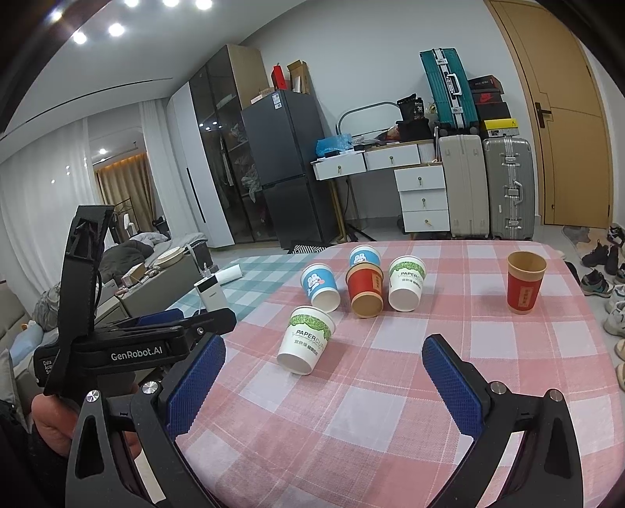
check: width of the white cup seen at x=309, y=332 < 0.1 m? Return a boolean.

True

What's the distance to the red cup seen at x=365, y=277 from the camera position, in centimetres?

42.0 cm

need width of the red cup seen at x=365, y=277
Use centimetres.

6.0 cm

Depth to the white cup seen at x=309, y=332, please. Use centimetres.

32.8 cm

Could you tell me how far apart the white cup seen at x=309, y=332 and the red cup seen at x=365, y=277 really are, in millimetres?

152 mm

